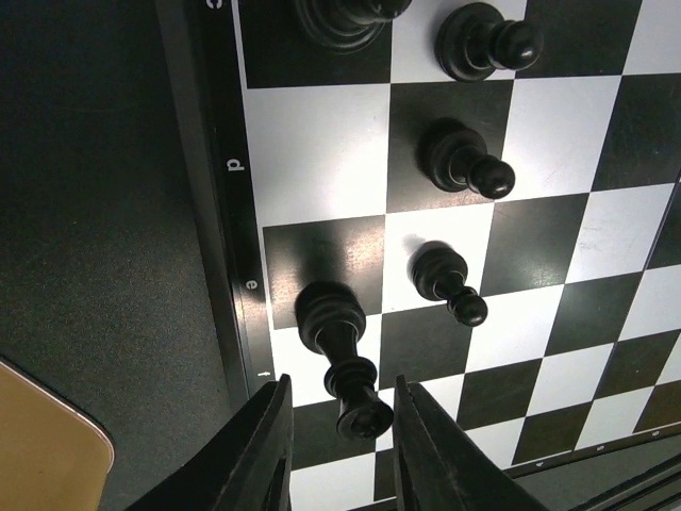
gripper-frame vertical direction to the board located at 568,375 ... Down
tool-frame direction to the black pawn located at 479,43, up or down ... Up
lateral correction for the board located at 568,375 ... Right
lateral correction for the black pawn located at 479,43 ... Right
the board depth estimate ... 16 centimeters
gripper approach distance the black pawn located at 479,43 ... 2 centimeters
